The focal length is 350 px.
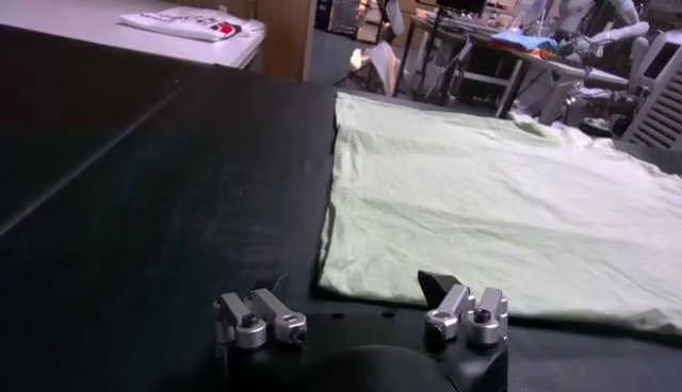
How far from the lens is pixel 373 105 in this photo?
1.870ft

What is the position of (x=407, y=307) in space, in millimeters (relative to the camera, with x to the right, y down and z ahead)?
(44, 74, 234)

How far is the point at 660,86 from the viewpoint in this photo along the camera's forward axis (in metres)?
1.35

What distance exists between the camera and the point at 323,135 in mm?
442

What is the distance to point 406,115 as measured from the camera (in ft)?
1.84

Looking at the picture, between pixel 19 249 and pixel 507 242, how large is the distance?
0.36 meters

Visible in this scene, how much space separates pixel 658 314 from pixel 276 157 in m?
0.36

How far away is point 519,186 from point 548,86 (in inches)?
131.31

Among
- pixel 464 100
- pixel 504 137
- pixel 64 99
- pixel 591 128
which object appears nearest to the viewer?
pixel 64 99

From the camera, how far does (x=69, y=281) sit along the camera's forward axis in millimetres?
199

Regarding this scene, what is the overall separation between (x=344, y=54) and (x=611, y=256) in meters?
4.79

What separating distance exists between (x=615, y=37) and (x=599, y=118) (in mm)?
940

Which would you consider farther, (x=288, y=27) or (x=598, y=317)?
(x=288, y=27)

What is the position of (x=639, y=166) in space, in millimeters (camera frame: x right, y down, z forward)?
(503, -51, 583)

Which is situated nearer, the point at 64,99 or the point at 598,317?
the point at 598,317

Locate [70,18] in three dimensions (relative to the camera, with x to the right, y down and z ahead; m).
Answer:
(-0.535, -0.352, 0.686)

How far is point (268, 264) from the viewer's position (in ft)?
0.79

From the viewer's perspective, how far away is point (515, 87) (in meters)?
2.31

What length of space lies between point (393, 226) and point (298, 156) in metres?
0.14

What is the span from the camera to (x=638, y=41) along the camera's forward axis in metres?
1.84

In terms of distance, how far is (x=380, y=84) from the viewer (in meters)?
3.16

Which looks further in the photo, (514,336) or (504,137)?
(504,137)

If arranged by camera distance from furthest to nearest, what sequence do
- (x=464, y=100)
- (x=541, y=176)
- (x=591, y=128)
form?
1. (x=464, y=100)
2. (x=591, y=128)
3. (x=541, y=176)
